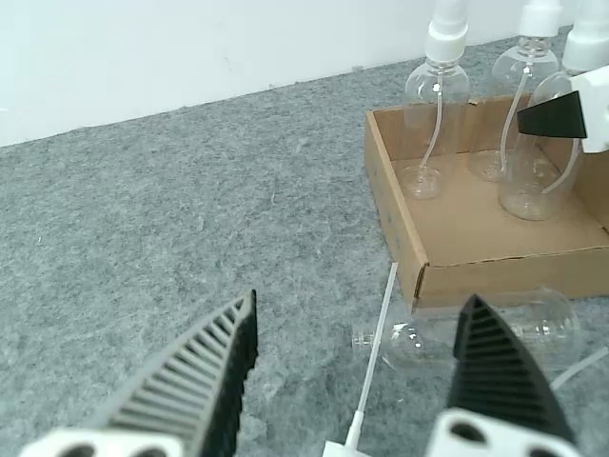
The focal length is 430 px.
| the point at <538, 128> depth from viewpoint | 10.8 inches |
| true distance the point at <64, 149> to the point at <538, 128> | 17.7 inches |
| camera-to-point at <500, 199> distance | 14.0 inches |
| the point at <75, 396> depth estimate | 10.7 inches |
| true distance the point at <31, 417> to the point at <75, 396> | 1.1 inches |
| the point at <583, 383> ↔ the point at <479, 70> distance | 15.7 inches |
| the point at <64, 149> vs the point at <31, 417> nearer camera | The point at <31, 417> |
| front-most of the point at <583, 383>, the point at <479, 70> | The point at <583, 383> |
